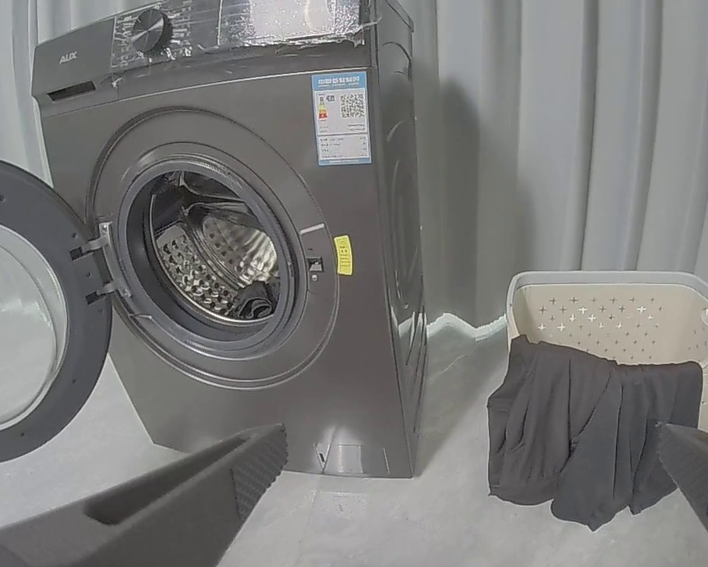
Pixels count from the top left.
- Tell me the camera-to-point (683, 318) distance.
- Approx. 61.1 centimetres
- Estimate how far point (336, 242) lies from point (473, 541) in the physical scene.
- Approx. 55.6 centimetres
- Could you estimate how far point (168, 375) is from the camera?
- Approx. 76.9 centimetres
